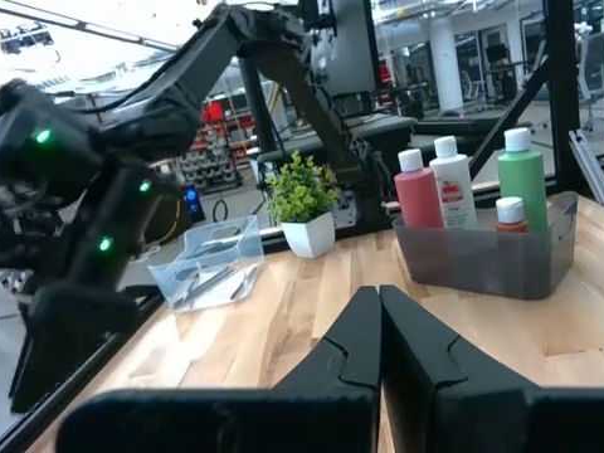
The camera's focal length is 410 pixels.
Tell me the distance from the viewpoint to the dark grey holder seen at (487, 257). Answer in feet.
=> 1.4 feet.
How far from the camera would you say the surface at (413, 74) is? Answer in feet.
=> 13.2 feet.
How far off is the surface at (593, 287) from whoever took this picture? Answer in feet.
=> 1.3 feet.
